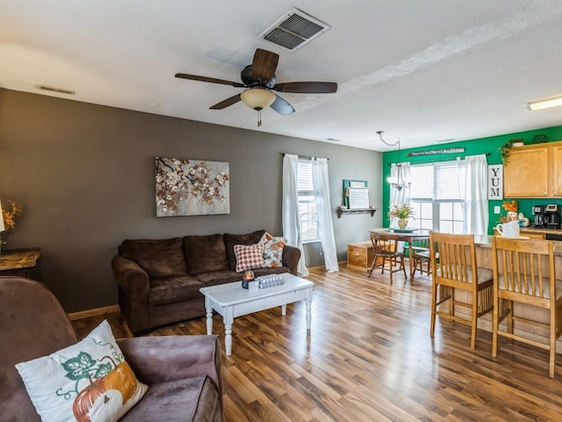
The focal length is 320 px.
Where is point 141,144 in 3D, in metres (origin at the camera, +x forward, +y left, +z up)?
(4.19, 1.80, 0.87)

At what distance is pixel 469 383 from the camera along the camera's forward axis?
7.56 feet

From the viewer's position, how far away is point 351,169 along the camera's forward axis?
6712mm

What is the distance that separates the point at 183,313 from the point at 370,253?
12.4 feet

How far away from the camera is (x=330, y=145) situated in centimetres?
633

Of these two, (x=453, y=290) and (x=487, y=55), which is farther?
(x=453, y=290)

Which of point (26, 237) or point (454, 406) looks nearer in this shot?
point (454, 406)

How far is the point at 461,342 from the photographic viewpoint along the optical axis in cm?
299

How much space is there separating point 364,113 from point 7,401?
4090 mm

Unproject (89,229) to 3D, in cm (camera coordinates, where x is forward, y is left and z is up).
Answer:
(388, 228, -22)

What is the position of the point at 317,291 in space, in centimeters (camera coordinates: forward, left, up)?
(471, -54, -120)

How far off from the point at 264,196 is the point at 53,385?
4.22 m

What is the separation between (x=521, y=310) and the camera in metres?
2.98

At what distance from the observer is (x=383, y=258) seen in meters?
5.63

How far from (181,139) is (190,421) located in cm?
382

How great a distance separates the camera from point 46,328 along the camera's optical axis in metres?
1.50

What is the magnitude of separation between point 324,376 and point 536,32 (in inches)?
114

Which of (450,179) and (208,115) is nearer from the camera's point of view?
(208,115)

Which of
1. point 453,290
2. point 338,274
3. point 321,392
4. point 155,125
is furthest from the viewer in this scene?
point 338,274

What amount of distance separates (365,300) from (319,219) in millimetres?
2131

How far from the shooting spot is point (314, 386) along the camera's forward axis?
2.33 m

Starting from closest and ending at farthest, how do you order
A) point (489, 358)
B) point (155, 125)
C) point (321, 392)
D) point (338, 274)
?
point (321, 392)
point (489, 358)
point (155, 125)
point (338, 274)

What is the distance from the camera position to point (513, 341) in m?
2.97
